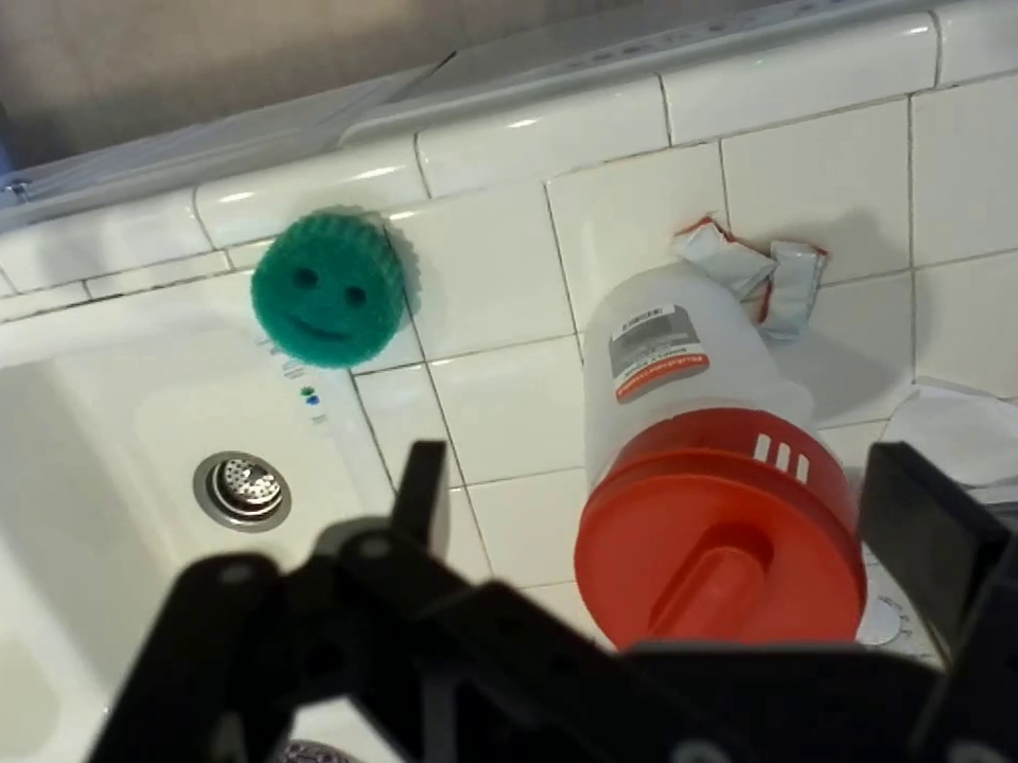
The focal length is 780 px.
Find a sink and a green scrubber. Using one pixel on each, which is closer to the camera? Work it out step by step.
Sink: at (47, 478), depth ≈ 78.6 cm
Green scrubber: at (329, 288), depth ≈ 49.7 cm
Compare the depths: 49.7 < 78.6
Closer to the camera: green scrubber
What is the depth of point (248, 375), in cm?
79.2
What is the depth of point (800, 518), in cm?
29.4
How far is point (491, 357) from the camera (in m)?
0.556
